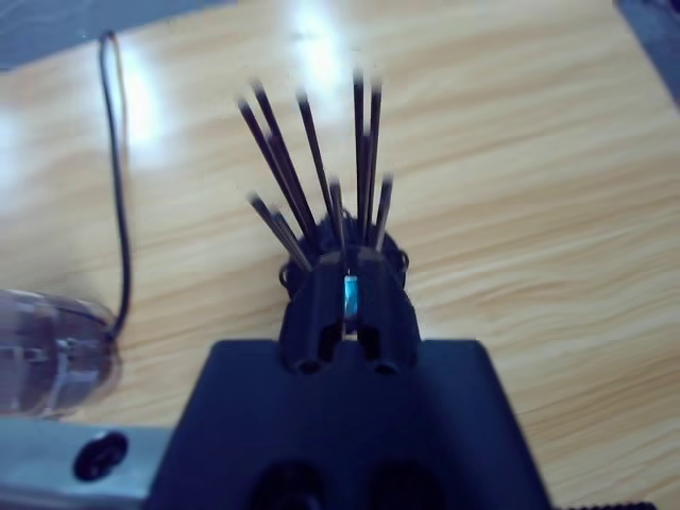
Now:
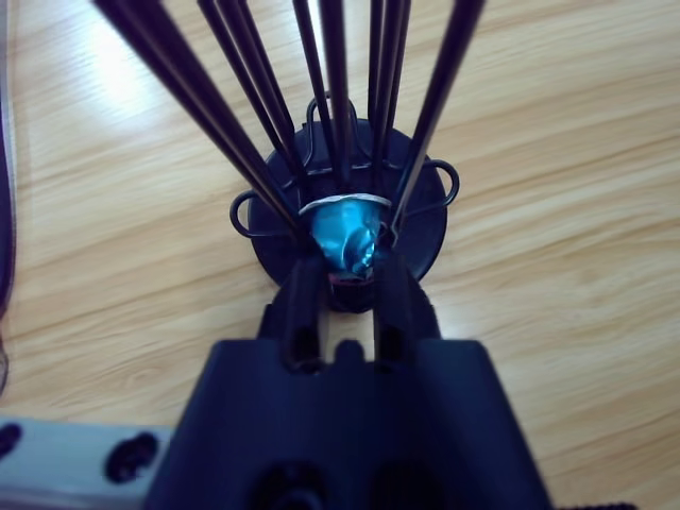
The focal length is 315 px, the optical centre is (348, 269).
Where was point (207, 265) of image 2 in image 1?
[257, 303]
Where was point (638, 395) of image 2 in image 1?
[525, 394]
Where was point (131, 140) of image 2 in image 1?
[211, 223]
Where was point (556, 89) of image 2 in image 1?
[476, 200]
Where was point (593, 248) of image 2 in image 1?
[496, 299]
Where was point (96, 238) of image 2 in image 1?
[186, 284]
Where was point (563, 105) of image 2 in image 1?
[480, 210]
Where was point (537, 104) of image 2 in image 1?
[463, 209]
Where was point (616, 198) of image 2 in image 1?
[512, 268]
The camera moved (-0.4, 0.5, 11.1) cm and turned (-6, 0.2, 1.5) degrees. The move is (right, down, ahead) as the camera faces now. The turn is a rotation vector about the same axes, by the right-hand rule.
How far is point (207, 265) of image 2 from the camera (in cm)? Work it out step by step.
Same point in image 1: (257, 303)
Lens distortion: small
Without the rotation = (257, 303) rotated by (6, -0.2, -1.5) degrees = (257, 272)
Disparity in x = 257 - 207 = 50 px
Pixels from centre = 257 - 348 = -91 px
Depth = (focal length * move right - pixels from centre * move ahead) / disparity = (315 * (-0.4) - (-91) * 11.1) / 50 = (-126 - (-1010.1)) / 50 = 884.1 / 50 = 17.7 cm
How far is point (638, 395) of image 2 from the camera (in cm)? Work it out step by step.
Same point in image 1: (525, 394)
Lens distortion: small
Without the rotation = (525, 394) rotated by (6, -0.2, -1.5) degrees = (520, 353)
Disparity in x = 520 - 638 = -118 px
Pixels from centre = 520 - 348 = 172 px
Depth = (focal length * move right - pixels from centre * move ahead) / disparity = (315 * (-0.4) - 172 * 11.1) / (-118) = (-126 - 1909.2) / (-118) = -2035.2 / (-118) = 17.2 cm
